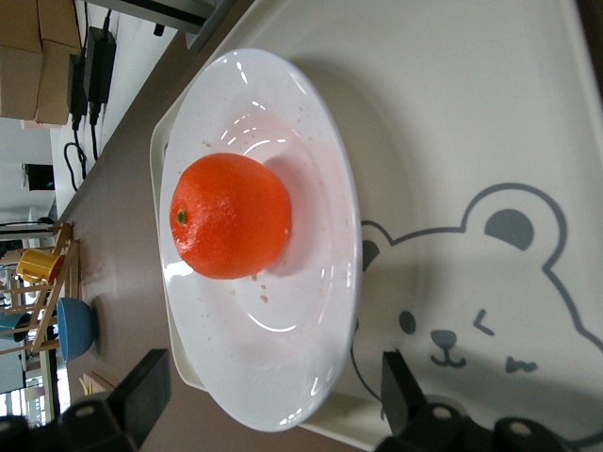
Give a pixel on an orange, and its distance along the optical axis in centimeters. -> (230, 216), 18.7 cm
